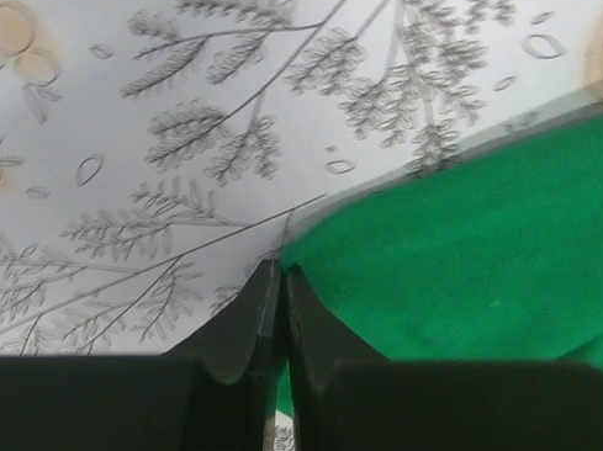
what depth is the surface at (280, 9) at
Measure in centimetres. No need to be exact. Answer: ~11 centimetres.
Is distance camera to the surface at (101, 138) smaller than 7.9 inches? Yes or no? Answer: Yes.
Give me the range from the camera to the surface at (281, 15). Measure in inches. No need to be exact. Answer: ~4 inches.
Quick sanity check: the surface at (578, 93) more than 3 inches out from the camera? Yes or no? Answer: Yes.
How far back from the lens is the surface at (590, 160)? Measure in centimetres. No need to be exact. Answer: ~13 centimetres.
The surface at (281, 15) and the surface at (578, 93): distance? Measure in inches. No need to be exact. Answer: ~3 inches.
